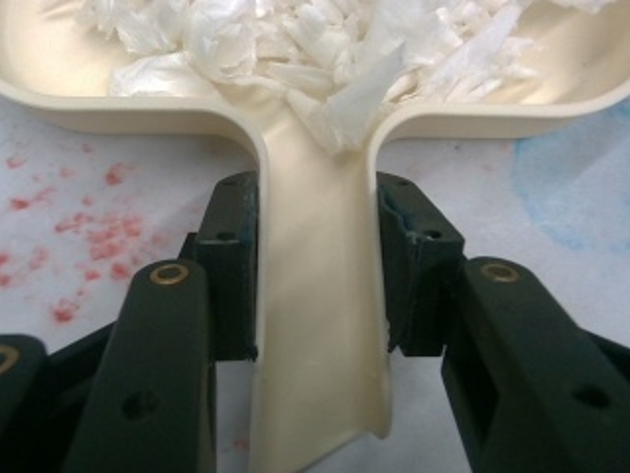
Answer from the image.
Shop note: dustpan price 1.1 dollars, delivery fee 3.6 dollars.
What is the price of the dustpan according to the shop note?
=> The dustpan costs 1.1 dollars.
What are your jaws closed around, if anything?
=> They are gripping the handle of a cream plastic dustpan.
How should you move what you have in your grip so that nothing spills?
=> Keep it level and move it slowly so the light scraps stay in it.
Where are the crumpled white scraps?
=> They are in the pan at the top of the view, with some reaching the start of its handle.
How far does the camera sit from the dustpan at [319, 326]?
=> 10cm
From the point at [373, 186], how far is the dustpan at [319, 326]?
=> 3cm
